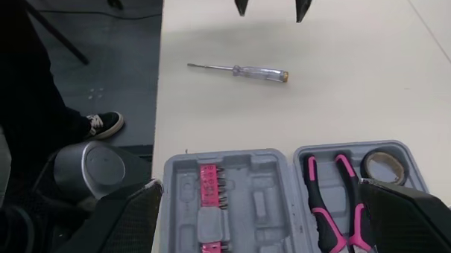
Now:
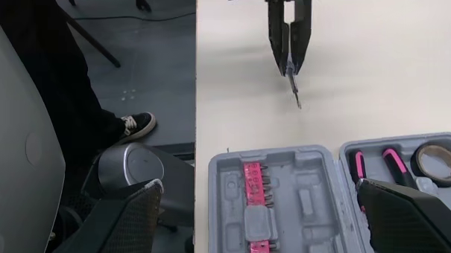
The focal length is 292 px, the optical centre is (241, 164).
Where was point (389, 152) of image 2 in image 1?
[340, 157]
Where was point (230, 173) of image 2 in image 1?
[187, 175]
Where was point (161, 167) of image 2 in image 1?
[122, 166]
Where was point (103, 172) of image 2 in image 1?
[59, 170]
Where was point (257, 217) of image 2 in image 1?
[210, 219]
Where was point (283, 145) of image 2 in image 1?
[241, 148]
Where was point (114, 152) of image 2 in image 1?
[72, 150]
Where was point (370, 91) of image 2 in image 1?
[326, 99]
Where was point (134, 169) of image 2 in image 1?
[93, 168]
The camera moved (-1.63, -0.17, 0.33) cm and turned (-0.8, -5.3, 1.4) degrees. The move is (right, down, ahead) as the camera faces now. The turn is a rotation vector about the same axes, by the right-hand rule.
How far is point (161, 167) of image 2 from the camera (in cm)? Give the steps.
Same point in image 1: (122, 166)
Lens distortion: small
With the camera's turn undone = (122, 166) rotated by (0.8, 5.3, -1.4) degrees = (152, 164)
Disparity in x = 152 − 161 = -9 px, too small to triangulate
Depth ≈ 41.6 cm
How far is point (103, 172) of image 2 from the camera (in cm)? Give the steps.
Same point in image 1: (59, 170)
Lens distortion: small
With the camera's turn undone = (59, 170) rotated by (0.8, 5.3, -1.4) degrees = (95, 170)
Disparity in x = 95 − 103 = -8 px, too small to triangulate
Depth ≈ 37.2 cm
